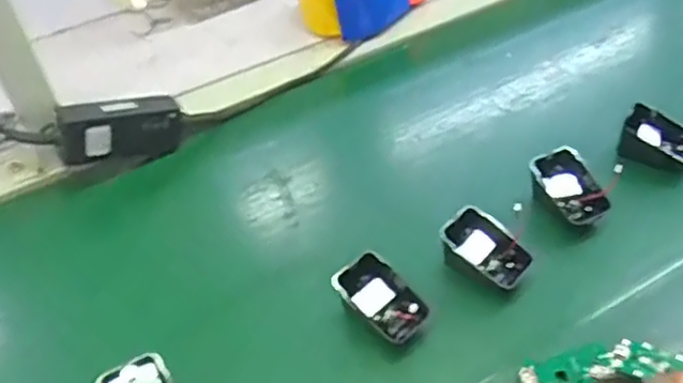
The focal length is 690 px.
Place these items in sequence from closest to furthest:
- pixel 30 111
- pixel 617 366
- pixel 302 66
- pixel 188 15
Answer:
pixel 617 366 → pixel 30 111 → pixel 302 66 → pixel 188 15

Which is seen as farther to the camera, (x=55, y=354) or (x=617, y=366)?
(x=55, y=354)

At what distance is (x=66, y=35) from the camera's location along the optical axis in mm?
883

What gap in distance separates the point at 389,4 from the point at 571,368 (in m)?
0.52

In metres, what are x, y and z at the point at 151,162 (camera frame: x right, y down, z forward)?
(-0.187, -0.029, 0.683)

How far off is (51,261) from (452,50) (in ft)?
1.83

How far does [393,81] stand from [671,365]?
475mm

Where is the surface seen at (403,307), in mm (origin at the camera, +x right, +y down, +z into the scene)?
(46, 88, 523)

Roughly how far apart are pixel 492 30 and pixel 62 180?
0.60m

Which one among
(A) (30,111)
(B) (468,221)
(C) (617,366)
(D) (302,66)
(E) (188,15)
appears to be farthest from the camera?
(E) (188,15)

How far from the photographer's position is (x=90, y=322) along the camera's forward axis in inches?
26.10

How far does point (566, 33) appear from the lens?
1.08 metres

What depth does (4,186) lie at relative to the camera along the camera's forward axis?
2.209 feet

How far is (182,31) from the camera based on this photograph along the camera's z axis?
2.880 feet

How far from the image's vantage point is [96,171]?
0.67 metres

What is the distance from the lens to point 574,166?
607 millimetres

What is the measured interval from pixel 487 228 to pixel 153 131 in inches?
12.95

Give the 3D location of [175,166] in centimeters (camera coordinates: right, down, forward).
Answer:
(-16.7, -2.5, 69.3)

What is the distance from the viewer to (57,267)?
0.67 meters

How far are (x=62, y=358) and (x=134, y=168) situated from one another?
0.19 m

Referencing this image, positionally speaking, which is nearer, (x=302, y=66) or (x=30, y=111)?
(x=30, y=111)

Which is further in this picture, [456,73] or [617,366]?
[456,73]

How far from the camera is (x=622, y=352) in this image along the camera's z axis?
48.4 centimetres
